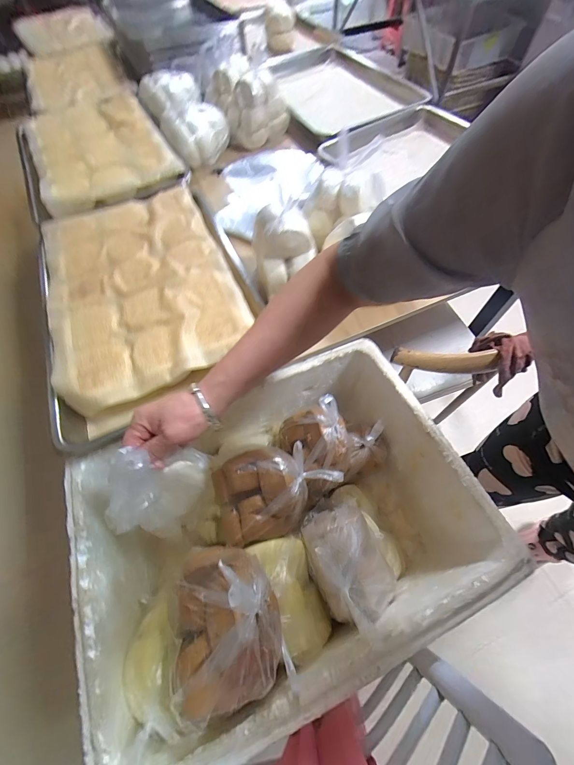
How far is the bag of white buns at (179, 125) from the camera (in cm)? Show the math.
Opposite edges: (146, 74), (217, 161)
Physical size ≈ 33.5 cm
Size in pixels = √((217 − 146)² + (161 − 74)²) = 112 px
Focal length ≈ 300 px
Depth = focal length × physical size ÷ size in pixels = 300 × 33.5 ÷ 112 = 89.7 cm
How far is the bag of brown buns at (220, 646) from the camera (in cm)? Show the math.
Opposite edges: (233, 547), (224, 717)
Physical size ≈ 20.4 cm
Size in pixels = √((233 − 224)² + (717 − 547)²) = 170 px
Depth = focal length × physical size ÷ size in pixels = 300 × 20.4 ÷ 170 = 36.0 cm
